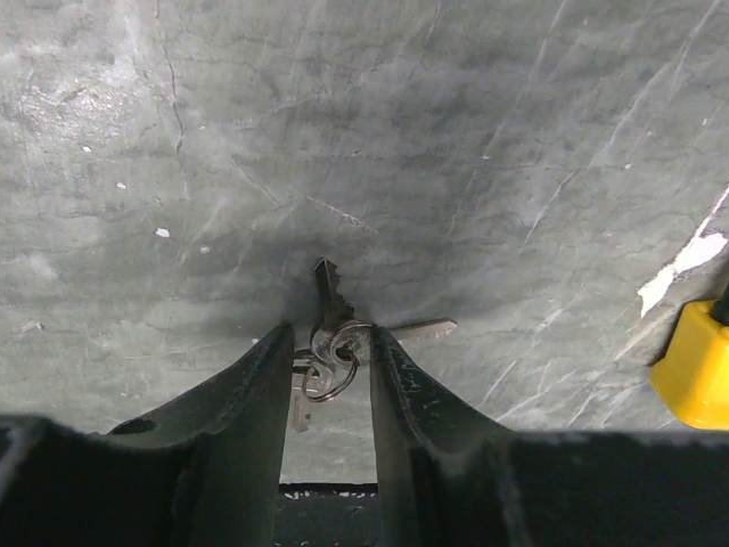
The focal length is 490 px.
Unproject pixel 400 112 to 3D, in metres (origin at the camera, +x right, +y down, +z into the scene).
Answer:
(0.008, -0.037, 0.113)

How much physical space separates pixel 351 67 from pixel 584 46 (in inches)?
2.04

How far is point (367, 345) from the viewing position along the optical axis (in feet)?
0.52

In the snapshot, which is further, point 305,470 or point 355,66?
point 305,470

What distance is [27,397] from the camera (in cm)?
15.5

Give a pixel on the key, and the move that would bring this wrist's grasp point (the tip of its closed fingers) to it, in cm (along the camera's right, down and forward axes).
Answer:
[327,299], offset (0.0, -1.1, -0.7)

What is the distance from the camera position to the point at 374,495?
0.21 m

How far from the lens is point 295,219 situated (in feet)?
0.42

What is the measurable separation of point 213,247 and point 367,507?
149 mm

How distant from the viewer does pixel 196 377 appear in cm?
15.8

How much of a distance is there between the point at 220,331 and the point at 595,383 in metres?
0.14

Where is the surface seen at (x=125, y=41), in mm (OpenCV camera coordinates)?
(-48, -47, 98)

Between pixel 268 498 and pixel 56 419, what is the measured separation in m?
0.11

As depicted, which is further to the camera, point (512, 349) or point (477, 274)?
point (512, 349)

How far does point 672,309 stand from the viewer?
16.4 centimetres

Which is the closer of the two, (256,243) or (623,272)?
(256,243)

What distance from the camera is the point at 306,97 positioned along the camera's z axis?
109 mm

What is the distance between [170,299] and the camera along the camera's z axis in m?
0.14
